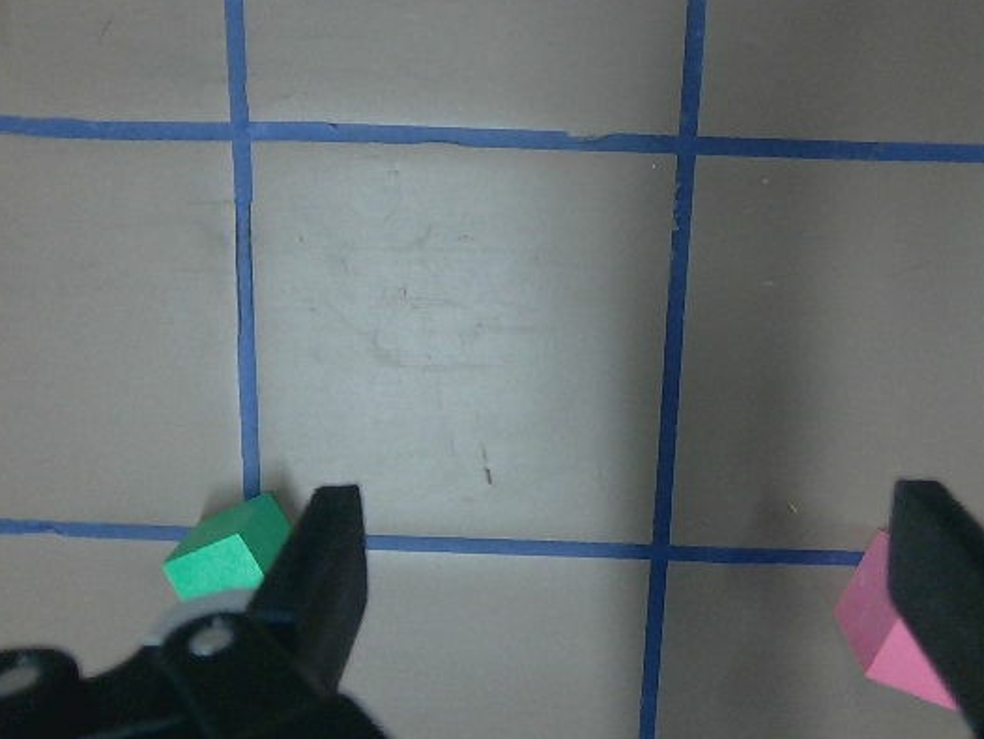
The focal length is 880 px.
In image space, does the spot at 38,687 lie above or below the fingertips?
below
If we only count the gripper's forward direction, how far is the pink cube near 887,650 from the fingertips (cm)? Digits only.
26.9
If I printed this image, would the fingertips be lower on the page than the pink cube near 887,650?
no
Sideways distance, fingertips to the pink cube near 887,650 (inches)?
6.1 right
